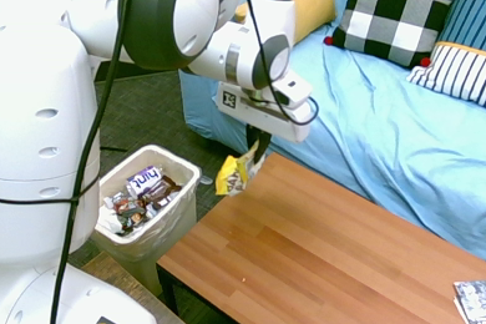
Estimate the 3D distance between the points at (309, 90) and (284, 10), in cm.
15.4
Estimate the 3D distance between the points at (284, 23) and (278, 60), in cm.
7.1
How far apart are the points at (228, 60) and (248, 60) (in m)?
0.033
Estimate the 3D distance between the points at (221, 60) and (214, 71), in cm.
2.6
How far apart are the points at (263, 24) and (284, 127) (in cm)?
21.2
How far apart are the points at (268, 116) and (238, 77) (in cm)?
16.7
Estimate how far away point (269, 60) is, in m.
0.727
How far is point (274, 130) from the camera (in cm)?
90.9
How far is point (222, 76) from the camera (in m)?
0.768
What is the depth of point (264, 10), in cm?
75.4
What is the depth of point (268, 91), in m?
0.847
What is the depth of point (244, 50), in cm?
72.5
